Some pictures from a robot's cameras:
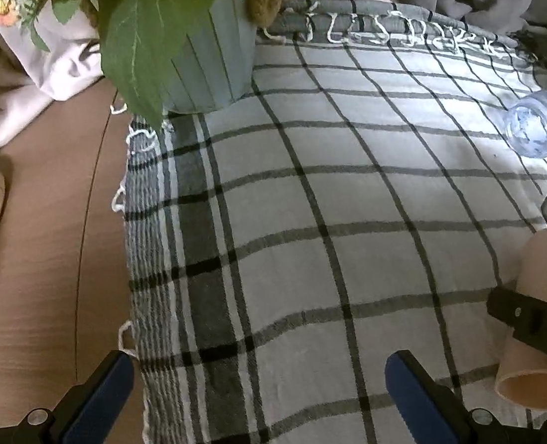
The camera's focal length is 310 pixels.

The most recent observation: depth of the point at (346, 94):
270 millimetres
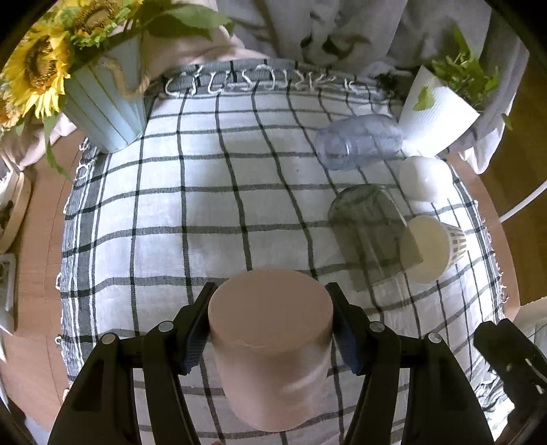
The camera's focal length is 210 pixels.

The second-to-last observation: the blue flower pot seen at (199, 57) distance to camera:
207 millimetres
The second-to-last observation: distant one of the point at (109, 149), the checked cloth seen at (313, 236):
The point at (109, 149)
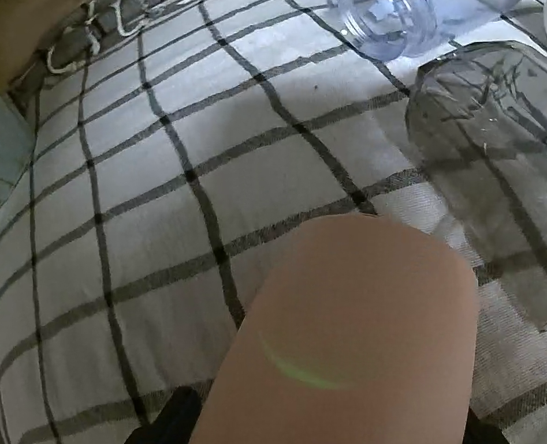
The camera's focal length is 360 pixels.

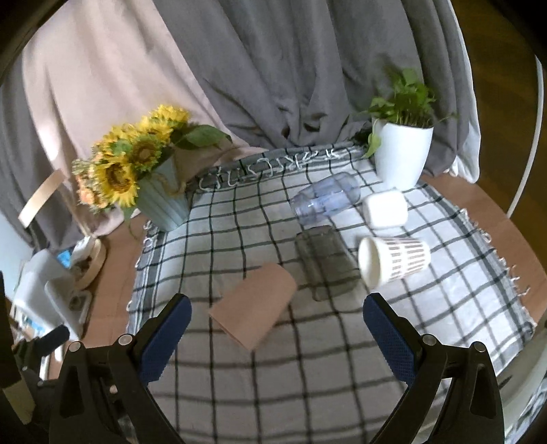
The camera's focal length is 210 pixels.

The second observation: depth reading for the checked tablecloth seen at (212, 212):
211 millimetres
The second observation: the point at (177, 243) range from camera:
193 millimetres
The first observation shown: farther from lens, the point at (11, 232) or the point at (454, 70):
The point at (454, 70)
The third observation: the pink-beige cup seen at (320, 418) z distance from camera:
62 millimetres
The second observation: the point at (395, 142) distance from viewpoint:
231 millimetres
